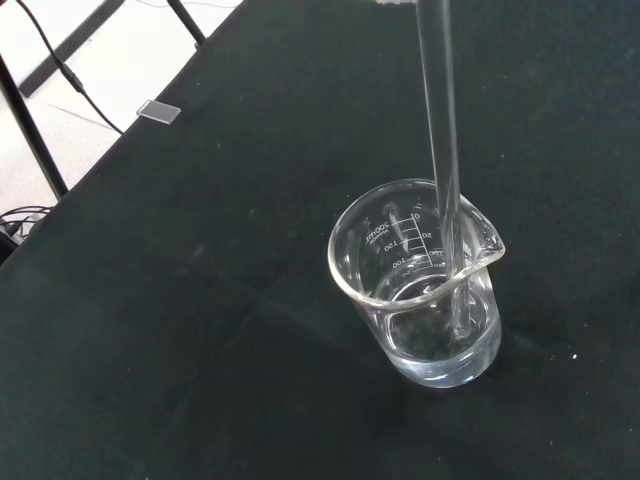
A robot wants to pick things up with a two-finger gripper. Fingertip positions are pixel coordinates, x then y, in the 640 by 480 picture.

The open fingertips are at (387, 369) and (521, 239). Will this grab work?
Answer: Yes

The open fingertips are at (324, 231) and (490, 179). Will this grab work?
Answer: No

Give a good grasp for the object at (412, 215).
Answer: [[330, 303], [510, 230]]

